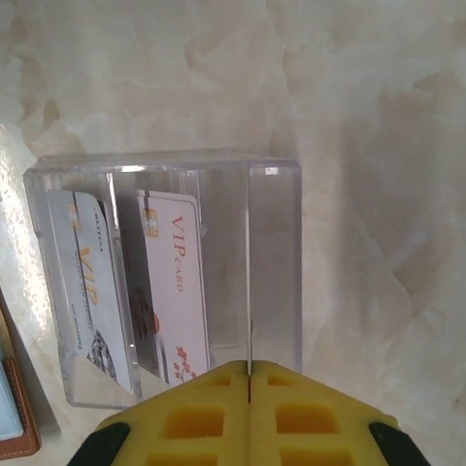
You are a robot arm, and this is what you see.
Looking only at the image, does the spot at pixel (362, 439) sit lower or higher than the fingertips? lower
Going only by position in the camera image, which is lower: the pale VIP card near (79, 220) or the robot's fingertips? the robot's fingertips
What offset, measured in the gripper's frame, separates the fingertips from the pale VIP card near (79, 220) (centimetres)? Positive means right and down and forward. [-7.1, -0.9, 7.8]
